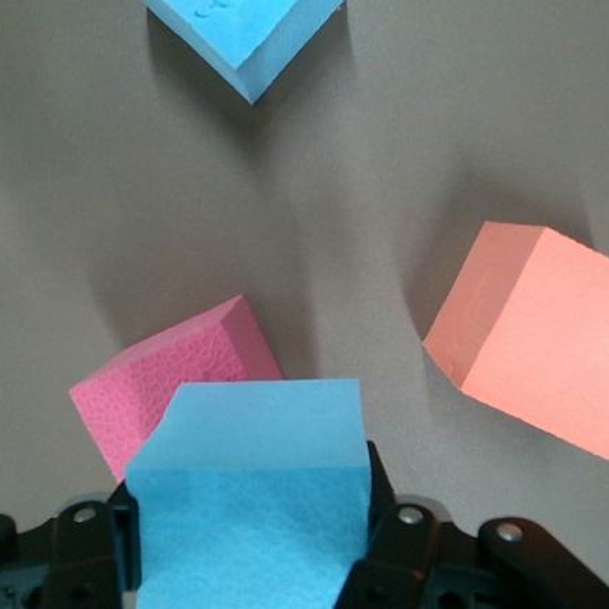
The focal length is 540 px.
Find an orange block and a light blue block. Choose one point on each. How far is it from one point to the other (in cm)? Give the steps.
Orange block: at (547, 332), depth ≈ 17.7 cm
Light blue block: at (251, 478), depth ≈ 11.9 cm
Difference across the image ≈ 9.8 cm
Depth difference = 17.7 - 11.9 = 5.8 cm
Distance = √(difference across the image² + depth difference²) = √(9.8² + 5.8²) = 11.4 cm
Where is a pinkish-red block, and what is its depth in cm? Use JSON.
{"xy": [219, 346], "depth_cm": 18.2}
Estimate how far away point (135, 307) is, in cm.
24.0
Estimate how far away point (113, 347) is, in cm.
24.3
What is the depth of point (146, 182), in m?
0.232
